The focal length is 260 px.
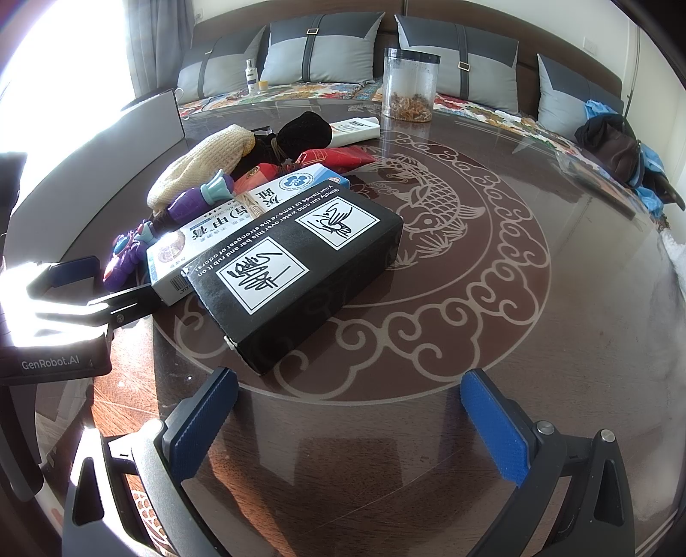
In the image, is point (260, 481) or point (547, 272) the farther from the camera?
point (547, 272)

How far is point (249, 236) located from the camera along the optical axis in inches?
4.73

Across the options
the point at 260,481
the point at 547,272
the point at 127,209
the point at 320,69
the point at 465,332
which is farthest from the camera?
the point at 320,69

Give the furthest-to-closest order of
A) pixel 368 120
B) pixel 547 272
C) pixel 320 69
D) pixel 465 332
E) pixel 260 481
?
pixel 320 69 > pixel 368 120 > pixel 547 272 > pixel 465 332 > pixel 260 481

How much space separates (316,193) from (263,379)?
103 millimetres

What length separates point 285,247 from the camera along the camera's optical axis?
0.378 ft

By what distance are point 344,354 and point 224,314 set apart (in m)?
0.06

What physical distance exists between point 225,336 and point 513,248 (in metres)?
0.19

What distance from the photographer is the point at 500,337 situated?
0.411 feet

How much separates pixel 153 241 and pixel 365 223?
0.15 m

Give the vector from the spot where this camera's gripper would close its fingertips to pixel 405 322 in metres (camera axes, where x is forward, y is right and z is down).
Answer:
(0.002, 0.029, -0.022)

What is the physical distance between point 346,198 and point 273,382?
10.2 cm

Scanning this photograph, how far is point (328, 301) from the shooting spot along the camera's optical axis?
0.395ft

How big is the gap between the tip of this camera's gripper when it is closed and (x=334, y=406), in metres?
0.03

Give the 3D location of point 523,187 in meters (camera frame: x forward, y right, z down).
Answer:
(0.227, 0.194, -0.118)

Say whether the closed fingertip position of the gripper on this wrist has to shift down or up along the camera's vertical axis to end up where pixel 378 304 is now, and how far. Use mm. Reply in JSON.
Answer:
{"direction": "up", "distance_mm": 31}

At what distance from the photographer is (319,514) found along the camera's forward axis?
7.9cm

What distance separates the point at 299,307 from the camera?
0.345 feet

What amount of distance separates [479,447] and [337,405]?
0.07 m

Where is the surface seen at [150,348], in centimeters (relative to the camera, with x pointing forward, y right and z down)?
(12.0, -11.4, 3.2)

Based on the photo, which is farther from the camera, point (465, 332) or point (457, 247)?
point (457, 247)

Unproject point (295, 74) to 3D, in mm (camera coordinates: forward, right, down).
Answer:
(860, -231, -983)

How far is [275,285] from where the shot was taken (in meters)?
0.10

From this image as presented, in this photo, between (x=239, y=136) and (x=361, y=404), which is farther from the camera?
(x=239, y=136)

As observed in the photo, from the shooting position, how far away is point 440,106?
0.66 metres

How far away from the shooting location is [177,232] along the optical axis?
14.2cm

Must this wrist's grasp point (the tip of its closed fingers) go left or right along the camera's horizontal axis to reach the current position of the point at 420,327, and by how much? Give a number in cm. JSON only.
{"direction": "right", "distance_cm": 3.6}
